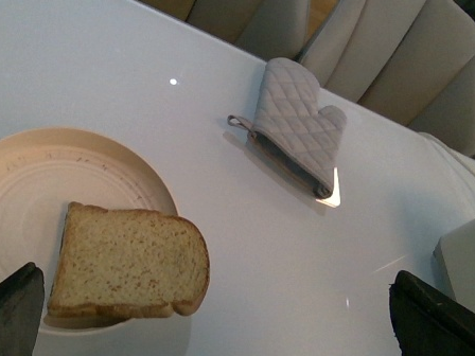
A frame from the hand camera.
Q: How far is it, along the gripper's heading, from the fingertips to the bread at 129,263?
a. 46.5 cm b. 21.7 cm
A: b. 21.7 cm
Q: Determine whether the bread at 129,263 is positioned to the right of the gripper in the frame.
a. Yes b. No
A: b. No
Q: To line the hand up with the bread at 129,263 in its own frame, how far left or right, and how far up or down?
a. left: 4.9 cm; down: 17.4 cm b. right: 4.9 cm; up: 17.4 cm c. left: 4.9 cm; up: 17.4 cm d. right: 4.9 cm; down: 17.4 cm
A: a. left: 4.9 cm; down: 17.4 cm
